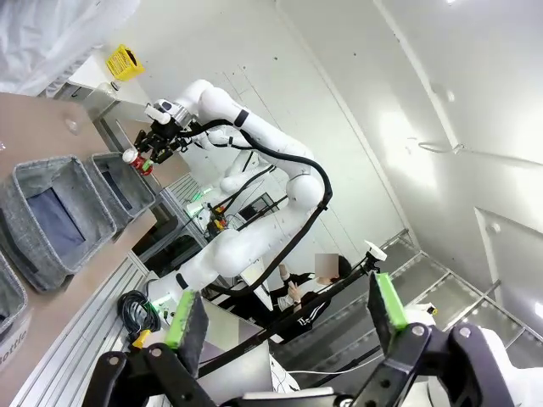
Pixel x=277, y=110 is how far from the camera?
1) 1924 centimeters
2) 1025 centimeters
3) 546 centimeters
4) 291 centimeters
4) 291 centimeters
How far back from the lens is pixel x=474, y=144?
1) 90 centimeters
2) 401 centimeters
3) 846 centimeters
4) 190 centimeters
4) 190 centimeters
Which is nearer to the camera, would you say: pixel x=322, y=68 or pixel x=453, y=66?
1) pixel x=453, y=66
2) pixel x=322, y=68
1) pixel x=453, y=66
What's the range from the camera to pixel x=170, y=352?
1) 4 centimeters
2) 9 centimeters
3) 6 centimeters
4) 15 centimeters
2) 9 centimeters
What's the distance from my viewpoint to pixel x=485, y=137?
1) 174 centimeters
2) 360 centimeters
1) 174 centimeters
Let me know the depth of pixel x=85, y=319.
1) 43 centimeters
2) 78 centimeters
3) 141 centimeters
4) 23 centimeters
1) 43 centimeters
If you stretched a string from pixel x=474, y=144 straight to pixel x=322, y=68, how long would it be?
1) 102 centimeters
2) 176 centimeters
2) 176 centimeters
